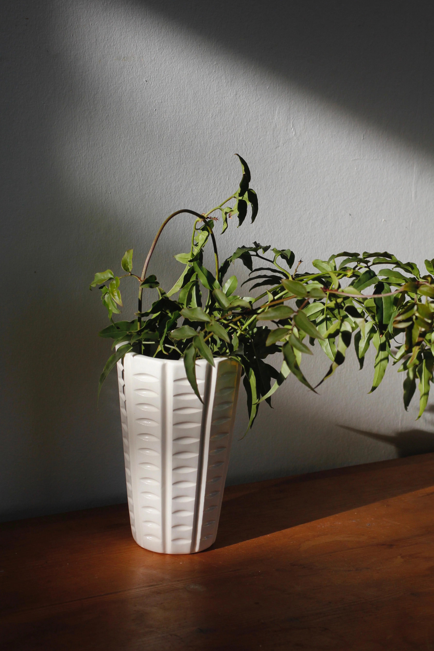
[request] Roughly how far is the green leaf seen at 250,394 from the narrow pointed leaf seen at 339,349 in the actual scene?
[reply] Approximately 6.0 in
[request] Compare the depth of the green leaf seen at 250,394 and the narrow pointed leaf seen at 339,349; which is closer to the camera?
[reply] The narrow pointed leaf
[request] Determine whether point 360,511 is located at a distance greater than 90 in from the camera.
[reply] No
